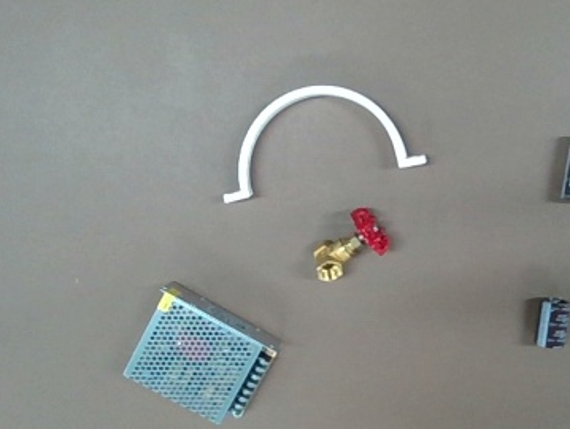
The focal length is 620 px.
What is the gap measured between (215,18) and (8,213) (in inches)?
11.38

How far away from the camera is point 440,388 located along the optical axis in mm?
625

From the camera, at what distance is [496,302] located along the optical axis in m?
0.61

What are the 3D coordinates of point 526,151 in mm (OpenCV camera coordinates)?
(238, -62, 588)

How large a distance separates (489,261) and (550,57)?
0.21 m

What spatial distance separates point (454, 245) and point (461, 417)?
0.611 ft

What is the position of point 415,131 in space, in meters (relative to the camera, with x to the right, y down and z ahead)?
(0.129, -0.082, 0.601)

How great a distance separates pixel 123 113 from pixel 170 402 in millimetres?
304

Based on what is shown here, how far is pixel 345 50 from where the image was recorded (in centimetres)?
60.3

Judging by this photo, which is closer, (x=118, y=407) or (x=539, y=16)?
(x=539, y=16)

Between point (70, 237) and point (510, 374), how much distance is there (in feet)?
1.57

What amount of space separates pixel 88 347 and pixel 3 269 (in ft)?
0.38

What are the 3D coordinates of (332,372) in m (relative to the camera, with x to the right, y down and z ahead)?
(0.051, 0.167, 0.640)

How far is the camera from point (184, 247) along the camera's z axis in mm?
647

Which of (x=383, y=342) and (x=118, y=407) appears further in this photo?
(x=118, y=407)

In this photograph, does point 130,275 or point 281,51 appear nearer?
point 281,51

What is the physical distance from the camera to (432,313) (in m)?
0.62

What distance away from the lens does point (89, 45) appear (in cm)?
63.8

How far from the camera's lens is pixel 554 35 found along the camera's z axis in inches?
22.56

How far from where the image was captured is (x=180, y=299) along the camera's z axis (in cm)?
61.6

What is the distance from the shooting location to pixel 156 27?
24.67 inches
